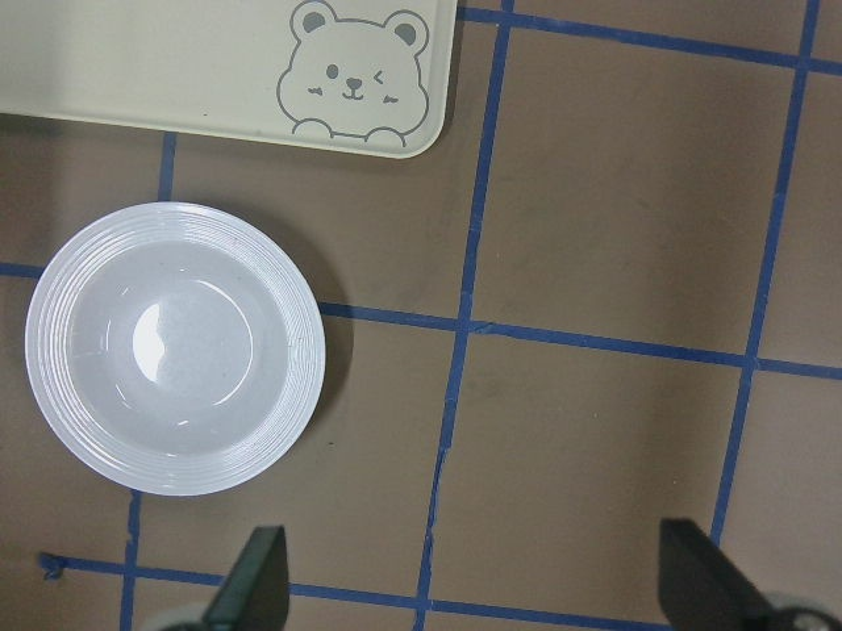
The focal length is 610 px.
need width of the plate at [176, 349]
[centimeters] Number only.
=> 22.2
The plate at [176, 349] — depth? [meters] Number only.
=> 0.482
